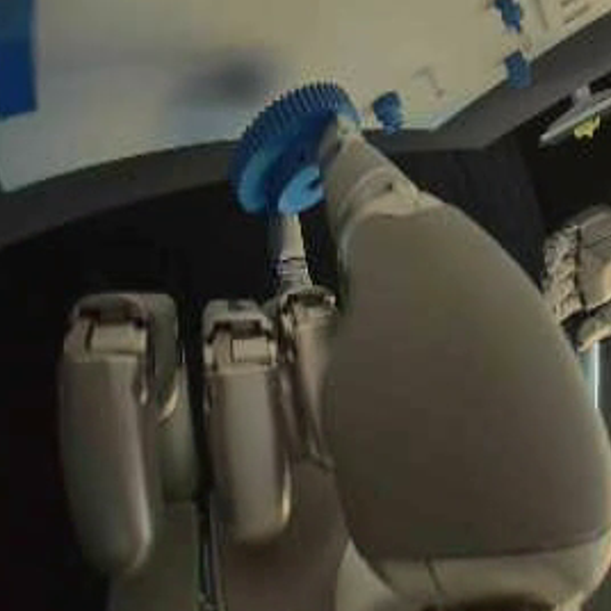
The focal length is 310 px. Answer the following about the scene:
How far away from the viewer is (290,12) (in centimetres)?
10.4

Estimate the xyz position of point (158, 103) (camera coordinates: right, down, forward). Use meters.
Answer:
(-0.071, -0.072, 0.124)

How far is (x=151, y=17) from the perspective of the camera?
0.258 ft

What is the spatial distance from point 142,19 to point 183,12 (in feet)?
0.047

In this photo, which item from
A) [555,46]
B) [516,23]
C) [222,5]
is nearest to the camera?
[222,5]

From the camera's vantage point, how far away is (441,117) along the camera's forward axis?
0.307 metres

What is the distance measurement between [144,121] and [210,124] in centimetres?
4.1

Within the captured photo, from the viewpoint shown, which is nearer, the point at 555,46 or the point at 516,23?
the point at 516,23

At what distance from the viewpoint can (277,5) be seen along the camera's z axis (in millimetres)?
97

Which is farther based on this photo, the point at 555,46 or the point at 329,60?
the point at 555,46

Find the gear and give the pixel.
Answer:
[292,144]

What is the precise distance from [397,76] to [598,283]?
0.869 feet

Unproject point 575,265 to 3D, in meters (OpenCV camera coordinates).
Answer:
(0.282, -0.028, 0.240)

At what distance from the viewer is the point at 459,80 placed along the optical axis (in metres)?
0.224

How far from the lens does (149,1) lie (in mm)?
72

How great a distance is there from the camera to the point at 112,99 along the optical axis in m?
0.105

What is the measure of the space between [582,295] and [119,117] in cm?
40.1

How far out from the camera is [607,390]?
5.200ft
